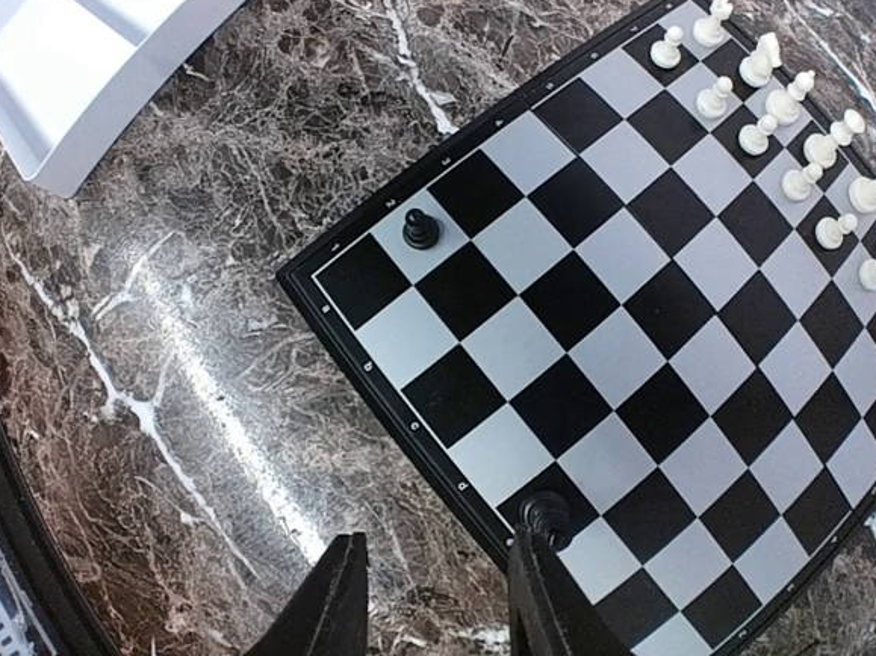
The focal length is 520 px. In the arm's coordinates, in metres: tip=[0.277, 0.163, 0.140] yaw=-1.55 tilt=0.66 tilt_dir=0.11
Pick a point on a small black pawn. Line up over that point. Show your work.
Small black pawn: at (422, 232)
Going straight down, the gripper lands at: (459, 478)
Error right in the picture: about -0.013 m
Error up in the picture: about 0.100 m
Picture right, in the arm's axes = (cos(yaw), sin(yaw)) = (cos(-1.55), sin(-1.55)) = (0.021, -1.000)
Picture up, in the arm's axes = (-sin(yaw), cos(yaw)) = (1.000, 0.021)
Move = error right * picture right + error up * picture up = -0.013 * (0.021, -1.000) + 0.100 * (1.000, 0.021) = (0.100, 0.015) m
Target = tip + move = (0.277, 0.163) + (0.100, 0.015) = (0.377, 0.178) m
Distance to move = sqrt(0.100^2 + 0.015^2) = 0.101 m
Already lined up (within 0.02 m)? 0.101 >= 0.02, so no
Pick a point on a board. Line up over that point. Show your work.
Board: at (627, 331)
Going straight down, the gripper lands at: (459, 478)
Error right in the picture: about 0.072 m
Error up in the picture: about 0.059 m
Picture right, in the arm's axes = (cos(yaw), sin(yaw)) = (cos(-1.55), sin(-1.55)) = (0.021, -1.000)
Picture up, in the arm's axes = (-sin(yaw), cos(yaw)) = (1.000, 0.021)
Move = error right * picture right + error up * picture up = 0.072 * (0.021, -1.000) + 0.059 * (1.000, 0.021) = (0.061, -0.071) m
Target = tip + move = (0.277, 0.163) + (0.061, -0.071) = (0.338, 0.092) m
Distance to move = sqrt(0.061^2 + (-0.071)^2) = 0.094 m
Already lined up (within 0.02 m)? 0.094 >= 0.02, so no
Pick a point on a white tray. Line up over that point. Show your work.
White tray: at (79, 35)
Going straight down, the gripper lands at: (459, 478)
Error right in the picture: about -0.281 m
Error up in the picture: about 0.288 m
Picture right, in the arm's axes = (cos(yaw), sin(yaw)) = (cos(-1.55), sin(-1.55)) = (0.021, -1.000)
Picture up, in the arm's axes = (-sin(yaw), cos(yaw)) = (1.000, 0.021)
Move = error right * picture right + error up * picture up = -0.281 * (0.021, -1.000) + 0.288 * (1.000, 0.021) = (0.282, 0.287) m
Target = tip + move = (0.277, 0.163) + (0.282, 0.287) = (0.559, 0.450) m
Distance to move = sqrt(0.282^2 + 0.287^2) = 0.402 m
Already lined up (within 0.02 m)? 0.402 >= 0.02, so no
